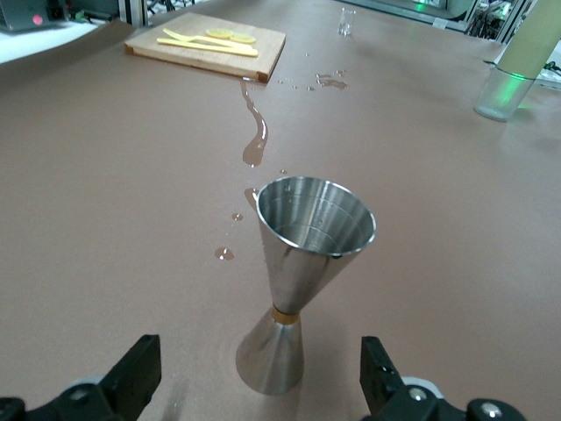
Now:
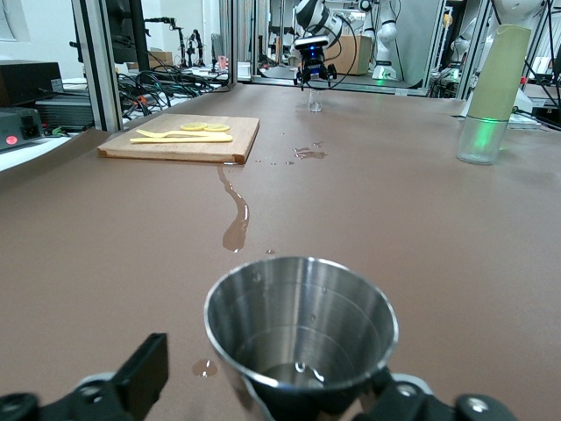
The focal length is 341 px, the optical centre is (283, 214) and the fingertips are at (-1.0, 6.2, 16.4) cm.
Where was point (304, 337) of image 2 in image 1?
[312, 234]
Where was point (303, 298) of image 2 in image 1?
[317, 208]
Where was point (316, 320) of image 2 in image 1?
[322, 224]
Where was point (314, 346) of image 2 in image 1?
[317, 241]
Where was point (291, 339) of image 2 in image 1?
[304, 234]
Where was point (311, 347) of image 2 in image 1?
[315, 241]
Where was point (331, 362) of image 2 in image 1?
[327, 251]
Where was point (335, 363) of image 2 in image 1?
[329, 251]
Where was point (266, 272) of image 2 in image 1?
[296, 185]
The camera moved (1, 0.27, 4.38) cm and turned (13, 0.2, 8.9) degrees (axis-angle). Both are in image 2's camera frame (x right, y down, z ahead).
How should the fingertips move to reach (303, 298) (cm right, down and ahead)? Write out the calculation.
Match in image 1: (317, 208)
Lens distortion: small, but the parallax is too slight for a reliable depth
Depth by eye ≈ 15.3 cm
Right of the camera = (x − centre x) × depth ÷ focal length = (303 − 283) × 15.3 ÷ 341 = 0.9 cm
Down from the camera = (y − centre y) × depth ÷ focal length = (298 − 214) × 15.3 ÷ 341 = 3.8 cm
Offset = (right, down, depth) − fingertips = (0.9, 3.8, 15.3) − (-1.0, 6.2, 16.4) = (1.9, -2.4, -1.1) cm
Between the fingers? no
